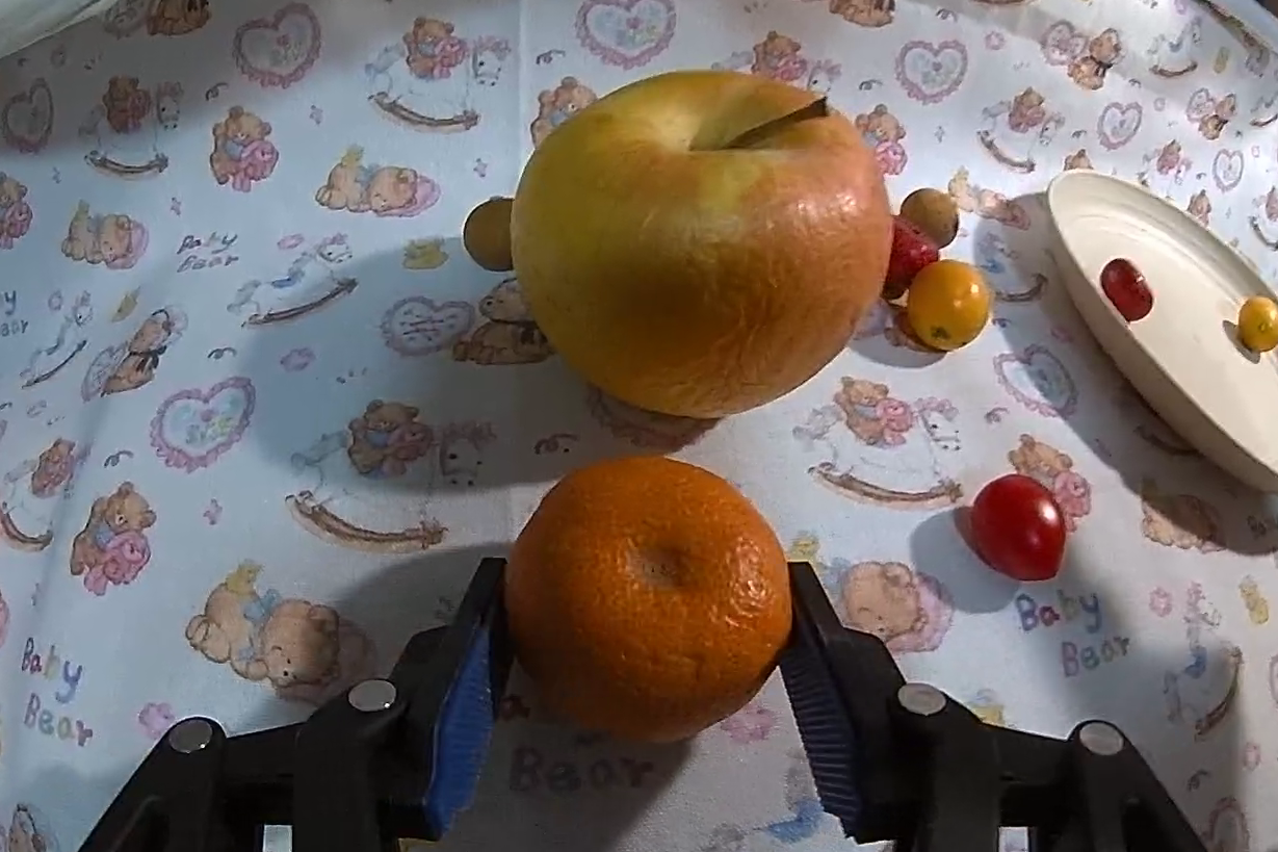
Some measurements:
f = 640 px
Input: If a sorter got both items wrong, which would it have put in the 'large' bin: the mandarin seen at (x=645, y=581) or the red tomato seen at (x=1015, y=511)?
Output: The red tomato
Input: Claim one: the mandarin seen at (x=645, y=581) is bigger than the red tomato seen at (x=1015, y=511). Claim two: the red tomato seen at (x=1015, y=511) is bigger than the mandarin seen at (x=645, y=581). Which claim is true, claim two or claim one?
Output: Claim one
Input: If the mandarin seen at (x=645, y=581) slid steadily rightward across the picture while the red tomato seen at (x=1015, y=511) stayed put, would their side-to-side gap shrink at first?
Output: Yes
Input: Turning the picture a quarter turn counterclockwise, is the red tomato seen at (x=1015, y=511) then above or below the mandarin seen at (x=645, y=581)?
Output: Above
